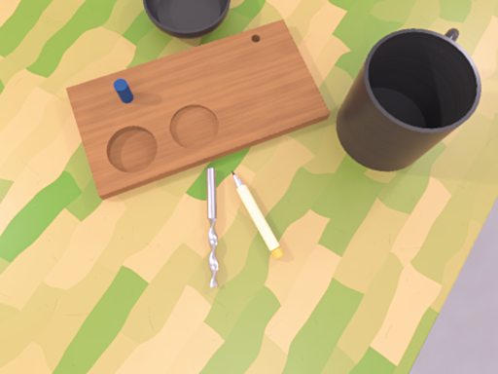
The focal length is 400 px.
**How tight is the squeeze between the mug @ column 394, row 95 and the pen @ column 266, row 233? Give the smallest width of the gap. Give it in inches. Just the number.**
3.8

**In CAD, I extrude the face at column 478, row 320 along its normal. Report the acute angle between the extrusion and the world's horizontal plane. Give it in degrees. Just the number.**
0

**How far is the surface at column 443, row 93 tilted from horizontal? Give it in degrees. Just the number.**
90

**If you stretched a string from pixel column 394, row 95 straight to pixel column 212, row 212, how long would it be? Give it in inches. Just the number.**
8.1

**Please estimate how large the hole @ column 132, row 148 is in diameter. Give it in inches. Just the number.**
1.7

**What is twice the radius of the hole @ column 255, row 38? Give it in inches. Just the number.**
0.3

